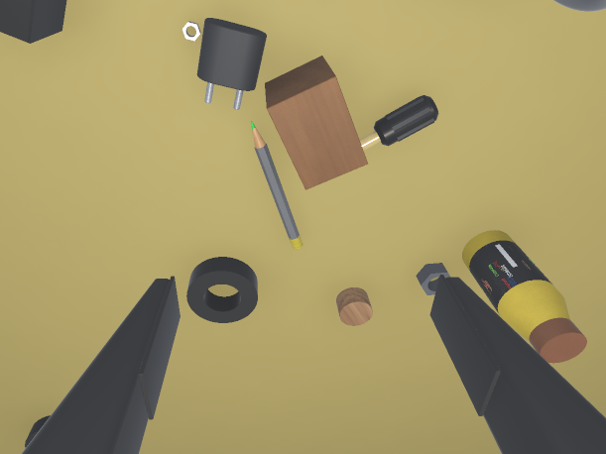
Seen from the camera, of the cylinder at (354, 306) and the screwdriver at (403, 122) the further one is the cylinder.
Seen from the camera, of the block at (314, 123) and the bottle at (523, 295) the further one is the bottle.
Seen from the camera, of the nut at (186, 34) and the pencil at (276, 188) the further one is the pencil.
Seen from the camera, of the spot at (456, 96) and the plug at (230, 56) the further one is the spot at (456, 96).
Seen from the camera, of the spot at (108, 7) and the spot at (47, 132) the further one is the spot at (47, 132).
Seen from the camera, of the spot at (8, 58) and the spot at (502, 278) the further one is the spot at (502, 278).
